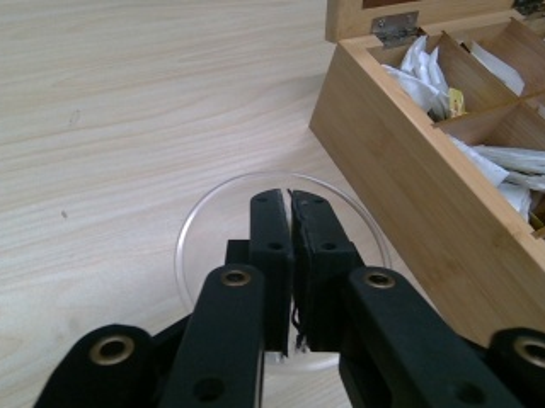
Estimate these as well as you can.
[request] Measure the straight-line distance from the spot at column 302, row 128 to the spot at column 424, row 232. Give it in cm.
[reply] 12.2 cm
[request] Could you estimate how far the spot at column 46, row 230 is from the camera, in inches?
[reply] 8.2 in
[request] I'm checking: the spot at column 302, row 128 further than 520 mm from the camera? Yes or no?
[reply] No
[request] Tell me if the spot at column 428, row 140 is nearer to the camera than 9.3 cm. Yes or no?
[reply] No
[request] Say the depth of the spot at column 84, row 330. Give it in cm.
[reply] 18.3 cm
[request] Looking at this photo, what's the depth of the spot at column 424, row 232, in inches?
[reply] 8.3 in
